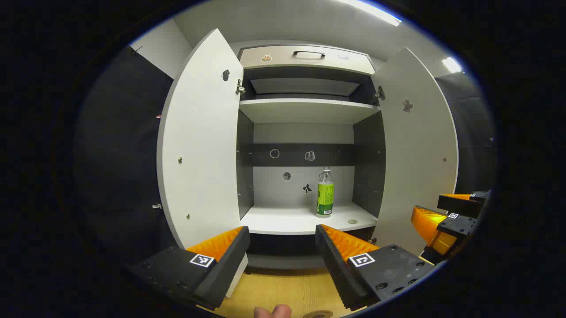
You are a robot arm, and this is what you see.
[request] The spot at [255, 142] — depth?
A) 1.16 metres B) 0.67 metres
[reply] B) 0.67 metres
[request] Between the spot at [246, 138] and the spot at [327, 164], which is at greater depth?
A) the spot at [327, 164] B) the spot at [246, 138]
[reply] A) the spot at [327, 164]
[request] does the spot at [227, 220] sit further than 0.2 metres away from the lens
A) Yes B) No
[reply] A) Yes
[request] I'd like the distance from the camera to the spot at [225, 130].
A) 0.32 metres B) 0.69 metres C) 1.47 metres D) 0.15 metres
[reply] A) 0.32 metres
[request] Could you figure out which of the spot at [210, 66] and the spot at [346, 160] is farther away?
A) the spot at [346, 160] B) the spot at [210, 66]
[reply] A) the spot at [346, 160]
